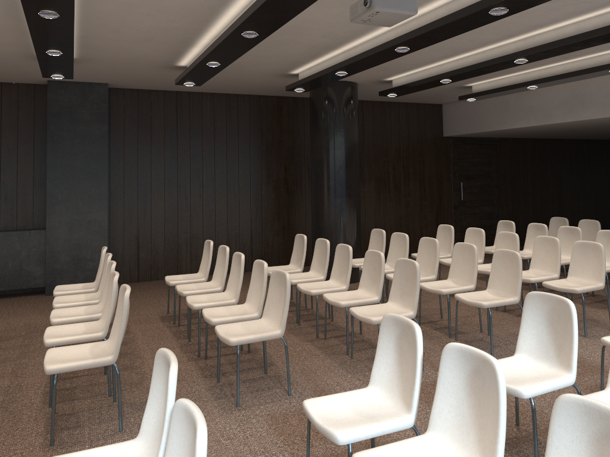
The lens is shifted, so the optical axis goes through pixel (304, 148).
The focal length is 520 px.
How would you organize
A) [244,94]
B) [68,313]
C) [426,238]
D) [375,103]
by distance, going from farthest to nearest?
1. [375,103]
2. [244,94]
3. [426,238]
4. [68,313]

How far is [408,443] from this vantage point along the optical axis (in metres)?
2.32

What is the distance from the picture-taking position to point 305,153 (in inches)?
385

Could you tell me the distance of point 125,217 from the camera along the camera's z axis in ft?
27.6

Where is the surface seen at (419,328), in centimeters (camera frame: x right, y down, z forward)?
(58, 93, 267)

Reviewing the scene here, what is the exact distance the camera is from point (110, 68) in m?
6.96

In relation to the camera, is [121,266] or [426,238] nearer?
[426,238]

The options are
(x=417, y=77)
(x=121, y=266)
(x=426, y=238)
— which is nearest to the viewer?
(x=426, y=238)

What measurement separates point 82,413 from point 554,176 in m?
11.5

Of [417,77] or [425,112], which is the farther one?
[425,112]

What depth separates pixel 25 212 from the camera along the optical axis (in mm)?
7849

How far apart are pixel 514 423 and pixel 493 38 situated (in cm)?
389

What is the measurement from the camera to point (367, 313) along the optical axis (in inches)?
180

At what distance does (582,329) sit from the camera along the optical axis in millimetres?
5490

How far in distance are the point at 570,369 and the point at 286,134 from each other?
703 cm

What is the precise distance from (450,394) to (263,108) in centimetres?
749

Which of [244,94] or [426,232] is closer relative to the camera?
[244,94]

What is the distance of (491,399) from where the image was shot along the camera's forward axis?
217 centimetres

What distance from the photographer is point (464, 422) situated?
229cm

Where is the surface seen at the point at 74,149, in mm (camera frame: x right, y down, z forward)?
(-3453, 16, 7810)

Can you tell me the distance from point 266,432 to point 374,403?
40.2 inches

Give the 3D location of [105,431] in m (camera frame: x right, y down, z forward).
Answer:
(-1.32, 1.88, 3.45)

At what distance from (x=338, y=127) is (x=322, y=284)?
2964 millimetres
